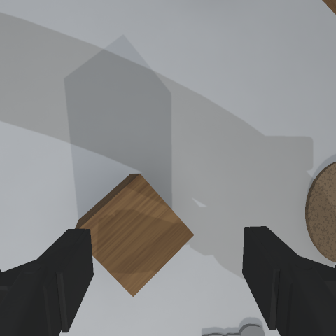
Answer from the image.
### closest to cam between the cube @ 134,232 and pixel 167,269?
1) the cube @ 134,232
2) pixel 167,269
1

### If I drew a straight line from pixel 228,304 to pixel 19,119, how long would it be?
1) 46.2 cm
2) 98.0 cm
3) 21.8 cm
3

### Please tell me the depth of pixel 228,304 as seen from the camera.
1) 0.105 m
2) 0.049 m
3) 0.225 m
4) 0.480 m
3

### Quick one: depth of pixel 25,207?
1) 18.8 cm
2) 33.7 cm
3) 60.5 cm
1

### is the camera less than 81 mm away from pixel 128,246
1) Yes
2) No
2

